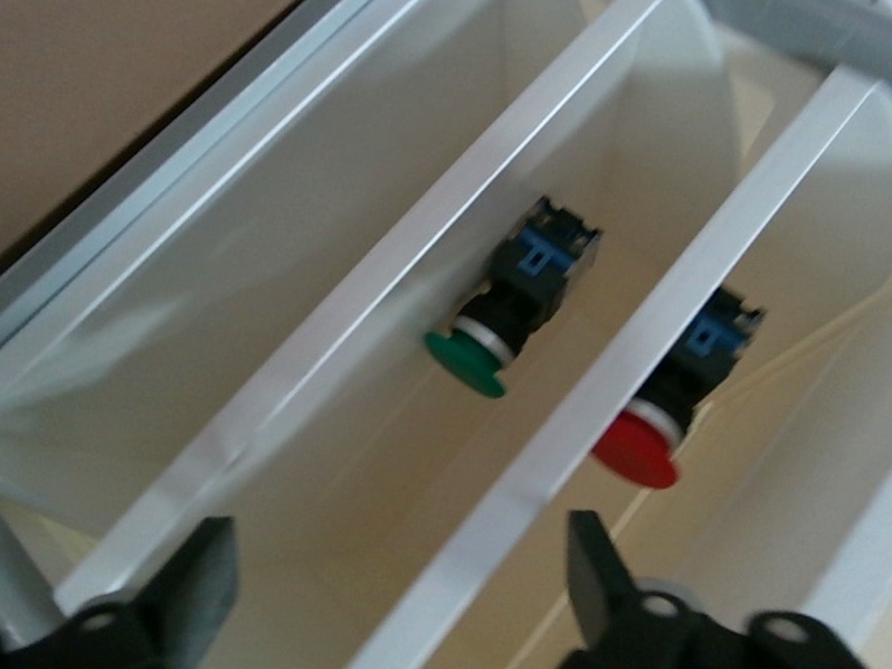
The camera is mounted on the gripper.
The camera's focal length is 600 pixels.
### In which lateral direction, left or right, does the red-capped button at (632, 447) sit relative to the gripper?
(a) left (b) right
b

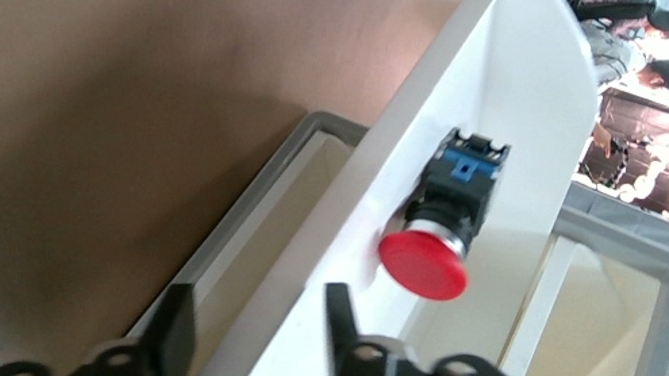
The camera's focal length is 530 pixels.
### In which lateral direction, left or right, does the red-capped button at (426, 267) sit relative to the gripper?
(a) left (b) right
b

